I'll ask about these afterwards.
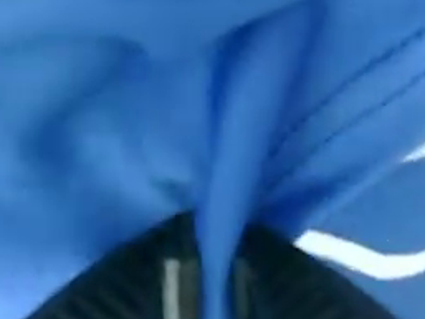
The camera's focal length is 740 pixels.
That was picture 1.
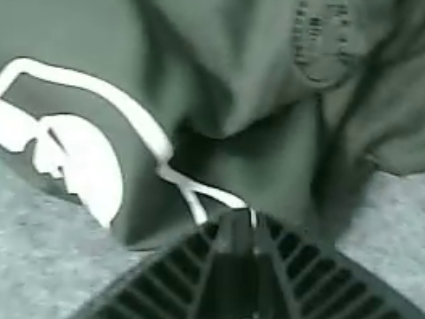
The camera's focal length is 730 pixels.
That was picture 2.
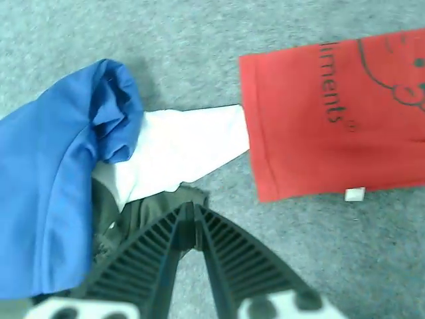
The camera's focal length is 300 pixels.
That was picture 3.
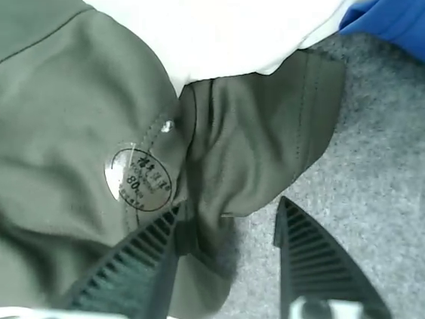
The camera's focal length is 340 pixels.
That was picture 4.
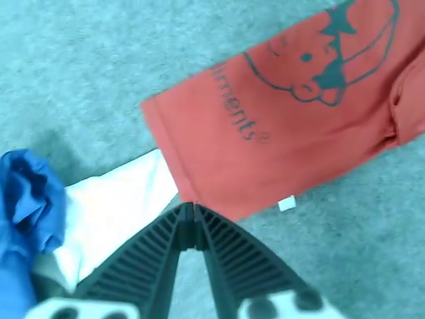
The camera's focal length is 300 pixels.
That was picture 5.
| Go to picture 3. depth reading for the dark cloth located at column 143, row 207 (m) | 0.288 |
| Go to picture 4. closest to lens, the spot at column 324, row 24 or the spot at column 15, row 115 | spot at column 15, row 115 |
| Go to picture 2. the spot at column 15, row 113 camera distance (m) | 0.251 |
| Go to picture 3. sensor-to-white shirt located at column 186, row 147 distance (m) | 0.292 |
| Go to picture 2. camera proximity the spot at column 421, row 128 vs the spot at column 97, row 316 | spot at column 97, row 316 |
